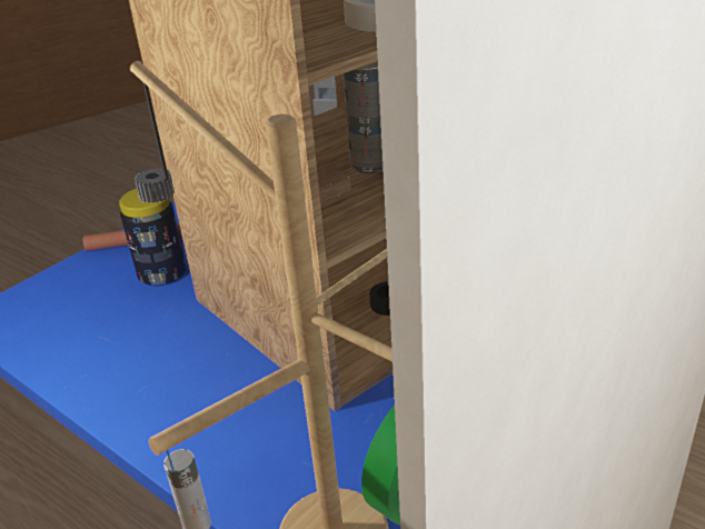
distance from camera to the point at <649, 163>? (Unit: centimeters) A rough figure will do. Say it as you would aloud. fifty-nine centimetres
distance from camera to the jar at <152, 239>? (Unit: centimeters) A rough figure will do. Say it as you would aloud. one hundred four centimetres
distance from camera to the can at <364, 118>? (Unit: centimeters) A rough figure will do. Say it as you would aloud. eighty-five centimetres
